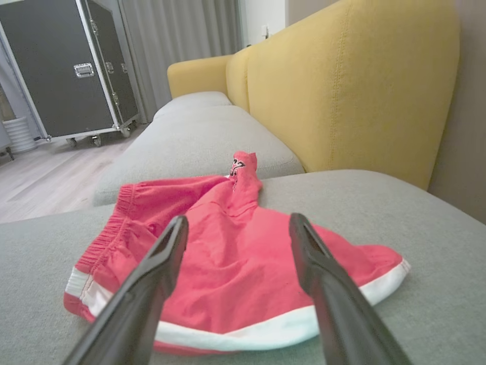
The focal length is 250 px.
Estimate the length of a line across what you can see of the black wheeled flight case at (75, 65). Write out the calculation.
Actual span ≈ 105.5 cm
Edges: (21, 81), (122, 53)
Span in pixels = √((122 - 21)² + (81 - 53)²) = 105 px
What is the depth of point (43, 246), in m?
0.318
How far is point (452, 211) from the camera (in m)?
0.330
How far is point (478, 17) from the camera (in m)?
0.466
